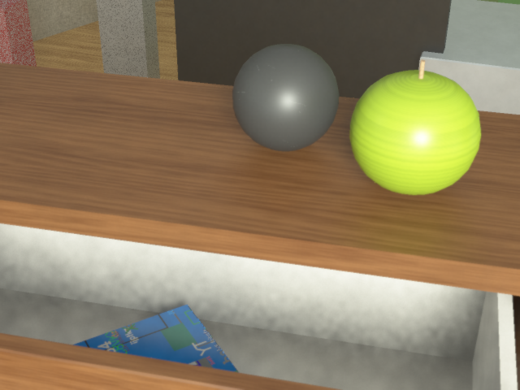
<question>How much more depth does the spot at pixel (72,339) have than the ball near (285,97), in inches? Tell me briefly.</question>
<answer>Close to 4.2 in.</answer>
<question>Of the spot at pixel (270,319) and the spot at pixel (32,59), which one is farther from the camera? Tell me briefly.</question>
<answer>It would be the spot at pixel (32,59).</answer>
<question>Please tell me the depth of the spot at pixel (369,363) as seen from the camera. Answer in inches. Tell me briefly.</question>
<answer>Its depth is about 22.2 in.</answer>
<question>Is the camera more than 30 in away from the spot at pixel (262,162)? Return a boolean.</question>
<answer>false</answer>
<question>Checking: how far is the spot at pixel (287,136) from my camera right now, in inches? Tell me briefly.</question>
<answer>Around 19.3 in.</answer>
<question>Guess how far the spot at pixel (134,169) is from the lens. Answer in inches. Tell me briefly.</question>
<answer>19.7 in or so.</answer>
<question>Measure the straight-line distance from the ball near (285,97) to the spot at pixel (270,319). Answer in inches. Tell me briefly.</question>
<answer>Roughly 7.3 in.</answer>
